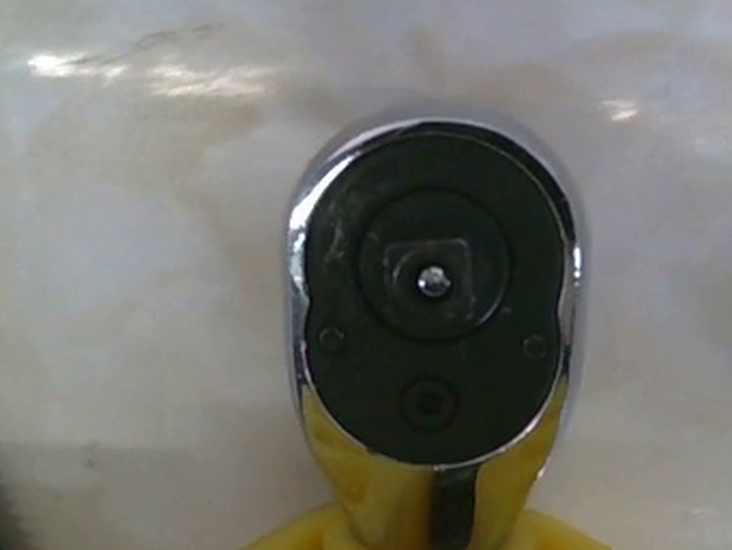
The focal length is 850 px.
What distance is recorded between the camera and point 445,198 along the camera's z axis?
0.236 feet

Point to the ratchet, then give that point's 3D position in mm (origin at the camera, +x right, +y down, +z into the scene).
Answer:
(432,301), at (6, 2, 73)

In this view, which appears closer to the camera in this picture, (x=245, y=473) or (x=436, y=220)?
(x=436, y=220)

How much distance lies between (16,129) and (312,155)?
0.03m

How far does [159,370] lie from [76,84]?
3.2cm

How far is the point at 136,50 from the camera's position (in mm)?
87

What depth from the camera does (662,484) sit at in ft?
0.31

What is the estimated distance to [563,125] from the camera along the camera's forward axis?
0.281 feet

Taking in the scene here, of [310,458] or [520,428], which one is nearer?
[520,428]

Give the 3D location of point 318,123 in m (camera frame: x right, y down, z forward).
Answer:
(-0.005, -0.016, 0.087)

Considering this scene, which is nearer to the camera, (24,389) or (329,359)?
(329,359)

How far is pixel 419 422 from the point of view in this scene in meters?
0.07

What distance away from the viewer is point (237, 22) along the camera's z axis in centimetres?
8.6

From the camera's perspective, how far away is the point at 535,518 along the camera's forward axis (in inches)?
3.41

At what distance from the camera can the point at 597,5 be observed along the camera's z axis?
3.26 inches

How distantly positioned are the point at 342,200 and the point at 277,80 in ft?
0.07

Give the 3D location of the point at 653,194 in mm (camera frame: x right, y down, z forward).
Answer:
(30, -8, 87)
